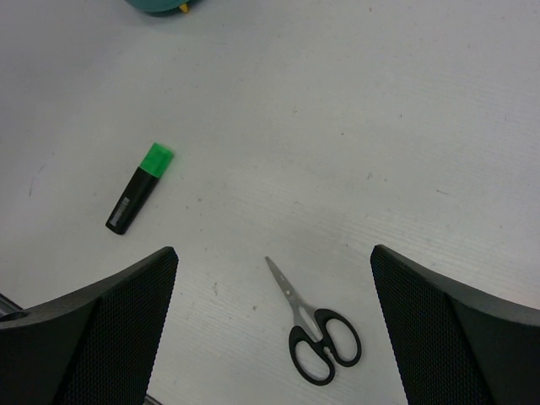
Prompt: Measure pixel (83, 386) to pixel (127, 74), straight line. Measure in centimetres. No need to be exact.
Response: 42 cm

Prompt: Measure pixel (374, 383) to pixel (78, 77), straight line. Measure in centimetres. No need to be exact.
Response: 49 cm

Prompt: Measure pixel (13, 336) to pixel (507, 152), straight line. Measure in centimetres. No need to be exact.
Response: 34 cm

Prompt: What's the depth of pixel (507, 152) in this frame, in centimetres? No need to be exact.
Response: 28 cm

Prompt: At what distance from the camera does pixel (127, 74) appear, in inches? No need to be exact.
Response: 16 in

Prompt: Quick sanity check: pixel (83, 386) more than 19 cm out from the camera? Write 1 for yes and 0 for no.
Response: 0

